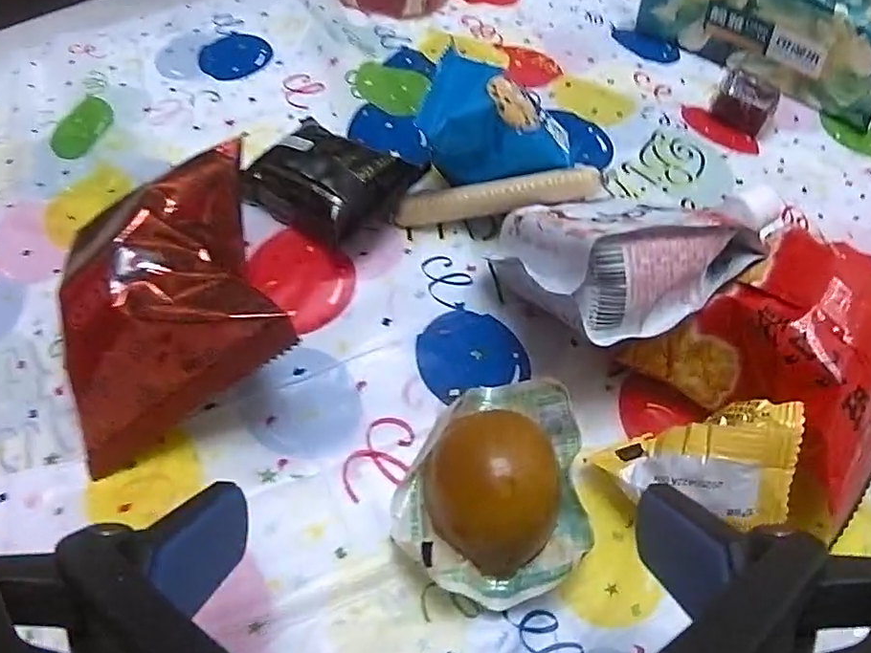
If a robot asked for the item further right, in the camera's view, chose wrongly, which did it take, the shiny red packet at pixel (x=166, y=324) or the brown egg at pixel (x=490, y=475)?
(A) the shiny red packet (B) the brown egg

A

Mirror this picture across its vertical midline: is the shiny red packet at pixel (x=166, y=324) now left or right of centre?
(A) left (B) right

B

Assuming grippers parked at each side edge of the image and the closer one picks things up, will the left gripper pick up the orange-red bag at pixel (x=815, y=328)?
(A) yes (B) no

B

